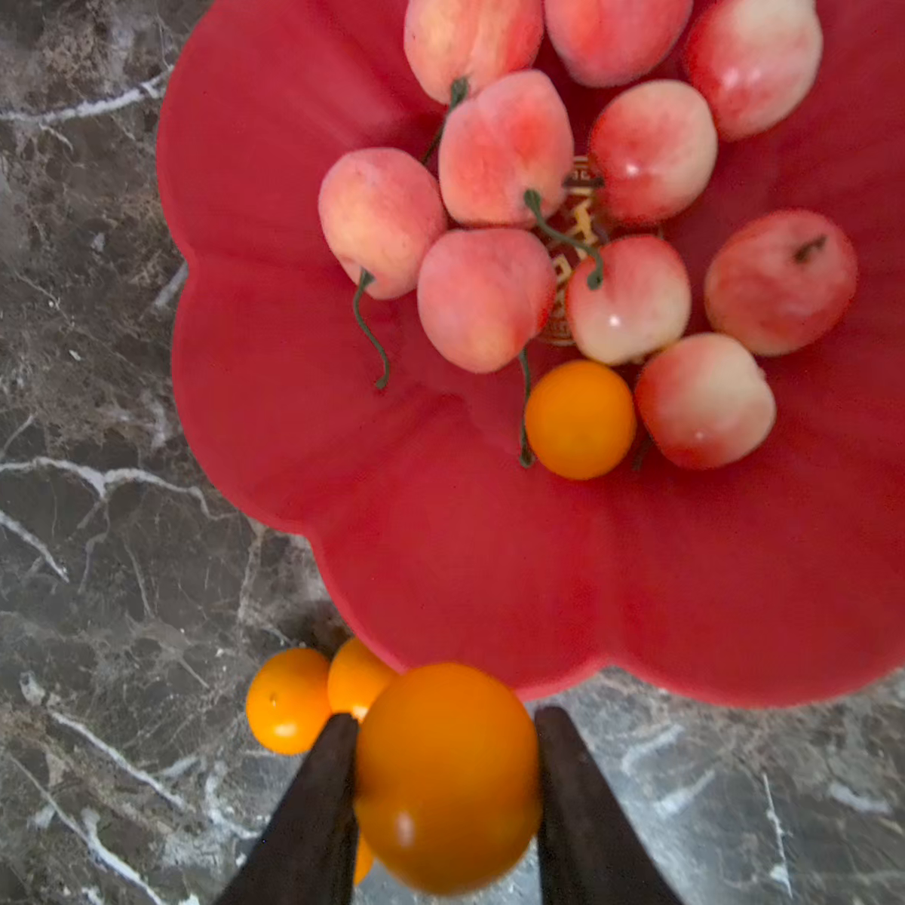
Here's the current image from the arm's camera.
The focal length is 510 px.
width of the orange fruit seen at 286,705?
Options: 29 millimeters | 17 millimeters | 81 millimeters | 48 millimeters
29 millimeters
How far away does the orange fruit seen at 286,705 sit from the point where this was shot?
Options: 120 millimeters | 252 millimeters | 174 millimeters
174 millimeters
